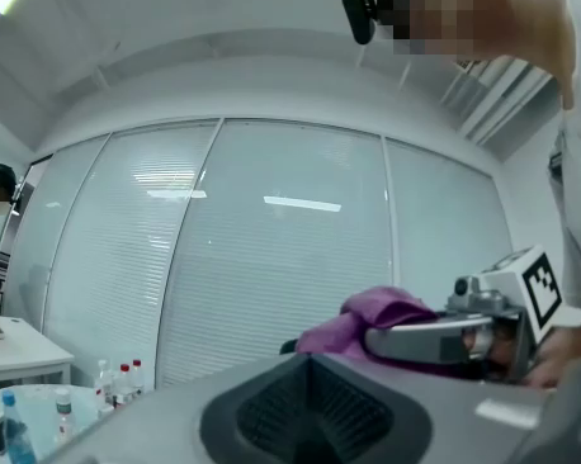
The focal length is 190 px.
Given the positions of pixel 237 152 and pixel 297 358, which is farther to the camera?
pixel 237 152

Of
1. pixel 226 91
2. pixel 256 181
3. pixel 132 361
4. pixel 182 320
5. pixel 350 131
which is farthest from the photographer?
pixel 226 91

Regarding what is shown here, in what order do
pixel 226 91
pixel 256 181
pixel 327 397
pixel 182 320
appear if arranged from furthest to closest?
pixel 226 91 > pixel 256 181 > pixel 182 320 > pixel 327 397

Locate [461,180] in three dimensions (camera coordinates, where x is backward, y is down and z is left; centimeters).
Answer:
(-115.4, -43.5, -128.3)

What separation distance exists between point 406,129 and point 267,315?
5.335 ft

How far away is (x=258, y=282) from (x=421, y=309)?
794 mm

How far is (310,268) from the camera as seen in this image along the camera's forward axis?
89.4 centimetres

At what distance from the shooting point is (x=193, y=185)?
3.506ft

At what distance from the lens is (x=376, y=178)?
110.7 cm

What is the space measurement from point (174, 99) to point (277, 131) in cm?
107.5

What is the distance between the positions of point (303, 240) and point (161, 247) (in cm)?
75.9

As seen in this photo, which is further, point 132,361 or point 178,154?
point 178,154

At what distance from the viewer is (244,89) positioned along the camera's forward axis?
1421 millimetres

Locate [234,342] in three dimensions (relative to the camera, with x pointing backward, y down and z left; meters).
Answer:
(-0.761, 0.498, 0.263)

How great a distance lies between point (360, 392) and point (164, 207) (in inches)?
49.18

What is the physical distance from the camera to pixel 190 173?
1110mm

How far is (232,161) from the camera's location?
1141 mm

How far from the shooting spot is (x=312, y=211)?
1.011 m

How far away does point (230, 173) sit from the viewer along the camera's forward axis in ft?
3.633

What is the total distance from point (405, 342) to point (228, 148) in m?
1.325

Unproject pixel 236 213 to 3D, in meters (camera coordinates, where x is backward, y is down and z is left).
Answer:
(-1.004, -0.101, 0.285)

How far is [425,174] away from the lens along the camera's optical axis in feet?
3.773

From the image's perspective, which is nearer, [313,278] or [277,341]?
[277,341]
